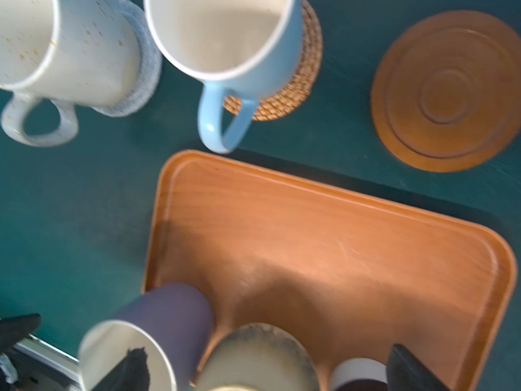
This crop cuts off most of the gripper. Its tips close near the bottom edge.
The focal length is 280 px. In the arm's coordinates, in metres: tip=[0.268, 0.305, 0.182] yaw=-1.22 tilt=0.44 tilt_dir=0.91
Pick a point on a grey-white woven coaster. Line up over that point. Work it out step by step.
Grey-white woven coaster: pixel (142, 76)
Where the gripper would land: (302, 246)
Offset right in the picture ≈ -0.157 m
Offset up in the picture ≈ 0.151 m
Picture right, in the arm's axes = (cos(yaw), sin(yaw)) = (cos(-1.22), sin(-1.22)) = (0.344, -0.939)
Picture up, in the arm's axes = (-sin(yaw), cos(yaw)) = (0.939, 0.344)
Move = offset right · picture right + offset up · picture up = -0.157 · (0.344, -0.939) + 0.151 · (0.939, 0.344) = (0.088, 0.199) m
Goal = tip + move = (0.268, 0.305) + (0.088, 0.199) = (0.356, 0.504) m
Distance to move = √(0.088² + 0.199²) = 0.218 m
Already lined up (within 0.02 m)? 0.218 ≥ 0.02, so no
